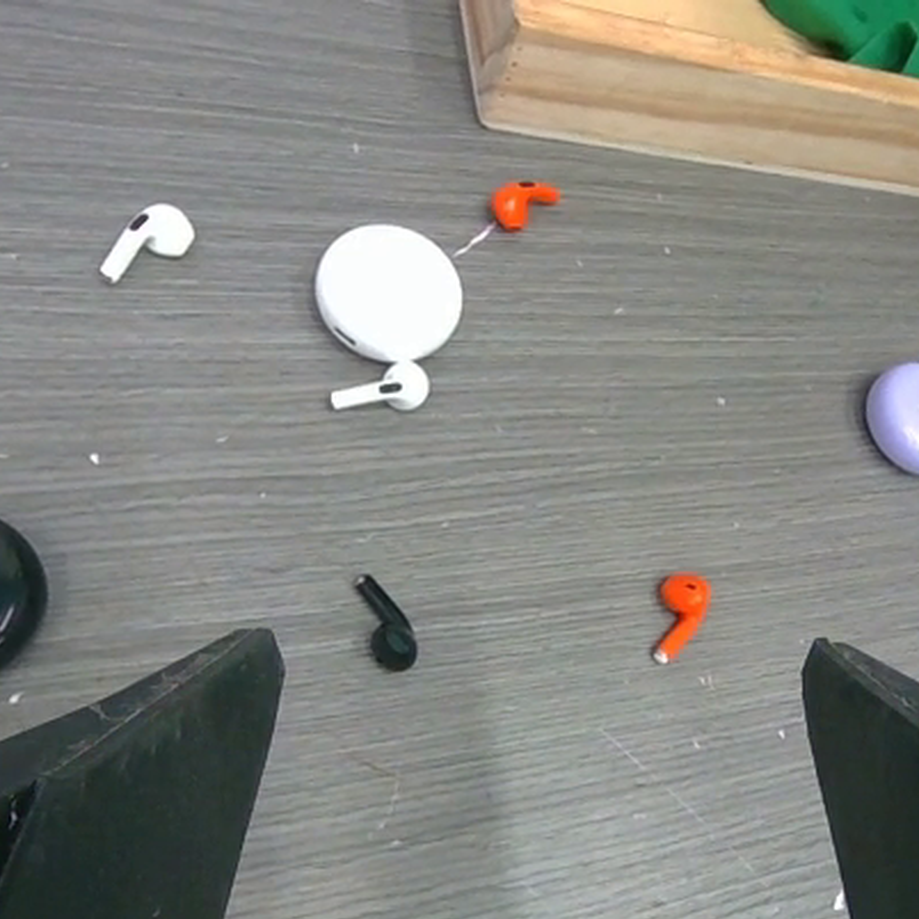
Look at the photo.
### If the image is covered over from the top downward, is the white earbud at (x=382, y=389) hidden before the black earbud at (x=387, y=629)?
Yes

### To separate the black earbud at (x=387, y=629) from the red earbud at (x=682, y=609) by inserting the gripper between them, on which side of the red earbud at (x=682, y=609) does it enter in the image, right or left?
Left

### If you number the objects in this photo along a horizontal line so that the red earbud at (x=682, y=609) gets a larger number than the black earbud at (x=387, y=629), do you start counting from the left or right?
Left

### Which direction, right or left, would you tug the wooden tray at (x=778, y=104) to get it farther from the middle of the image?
Right

